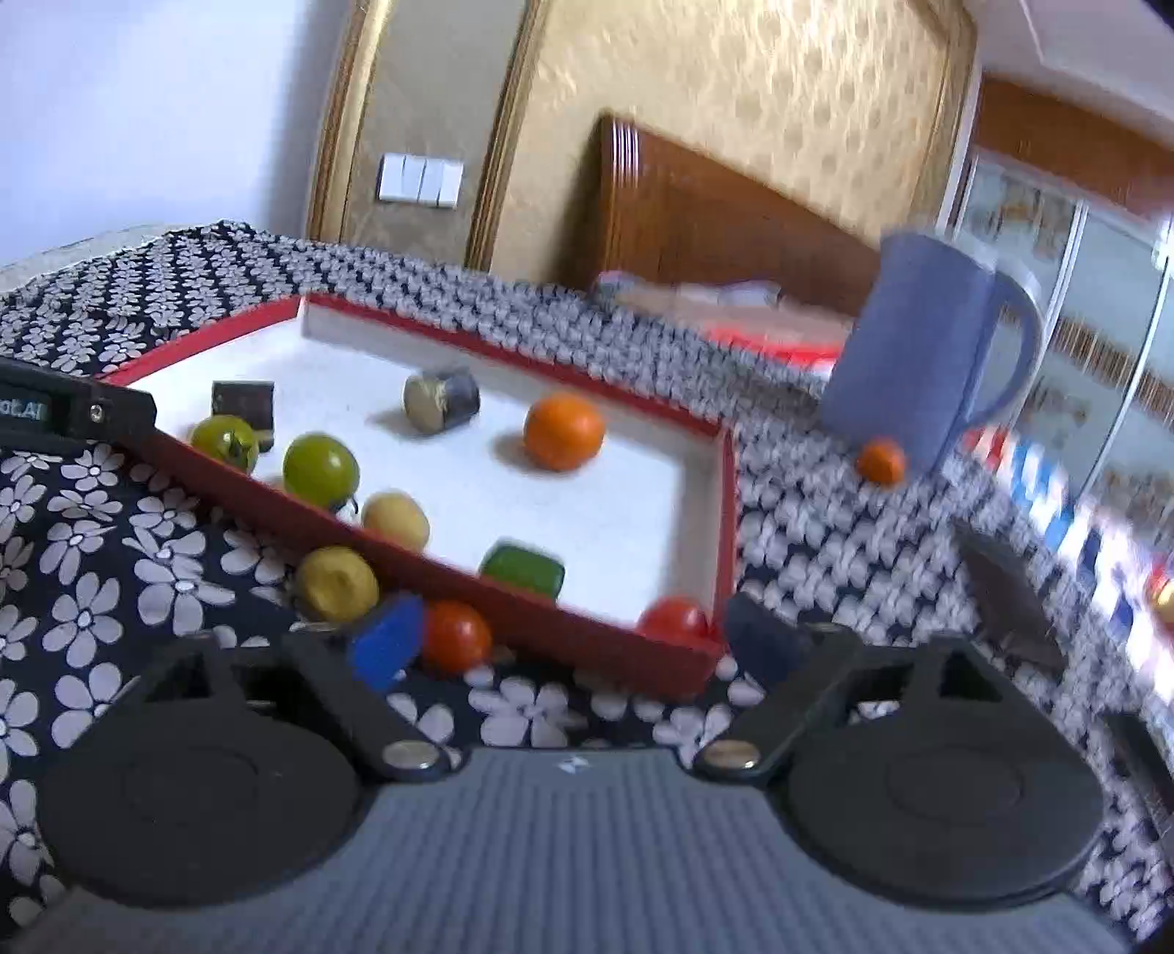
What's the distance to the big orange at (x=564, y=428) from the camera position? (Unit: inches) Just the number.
11.3
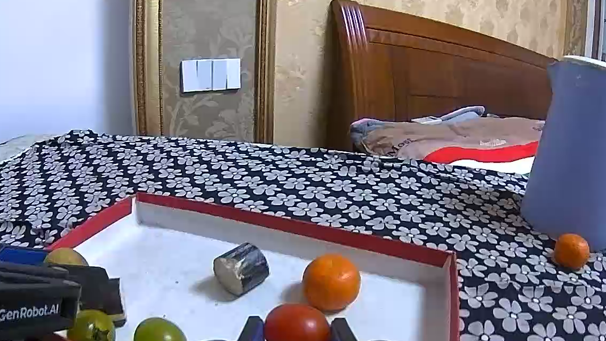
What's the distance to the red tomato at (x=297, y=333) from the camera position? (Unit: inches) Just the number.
5.4
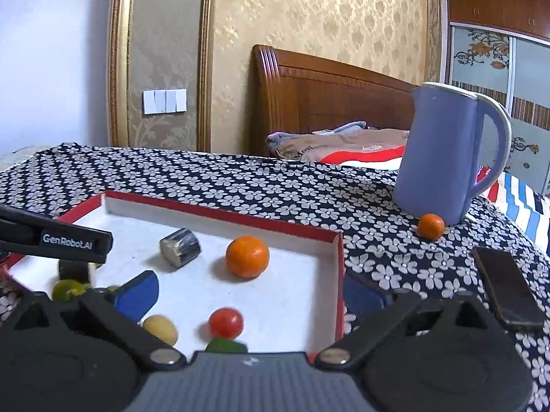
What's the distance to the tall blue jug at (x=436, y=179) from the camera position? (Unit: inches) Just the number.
16.2
